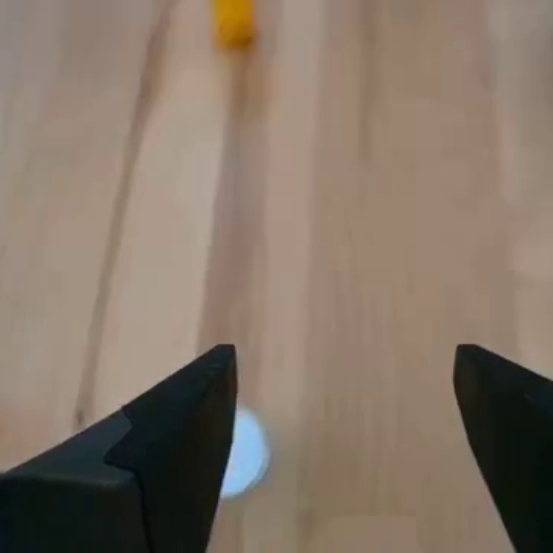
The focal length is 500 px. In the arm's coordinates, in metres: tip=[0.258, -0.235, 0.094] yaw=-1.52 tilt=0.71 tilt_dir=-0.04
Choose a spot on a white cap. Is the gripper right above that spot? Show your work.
White cap: pixel (251, 447)
Where the gripper would land: (304, 416)
Offset right in the picture: about -0.021 m
Offset up in the picture: about -0.013 m
Picture right, in the arm's axes = (cos(yaw), sin(yaw)) = (cos(-1.52), sin(-1.52)) = (0.051, -0.999)
Picture up, in the arm's axes = (-sin(yaw), cos(yaw)) = (0.999, 0.051)
Move = offset right * picture right + offset up * picture up = -0.021 * (0.051, -0.999) + (-0.013) * (0.999, 0.051) = (-0.014, 0.020) m
New position = tip + move = (0.258, -0.235) + (-0.014, 0.020) = (0.244, -0.215) m
Distance to move = sqrt((-0.014)^2 + 0.020^2) = 0.024 m
Lined up (within 0.02 m)? 0.024 >= 0.02, so no
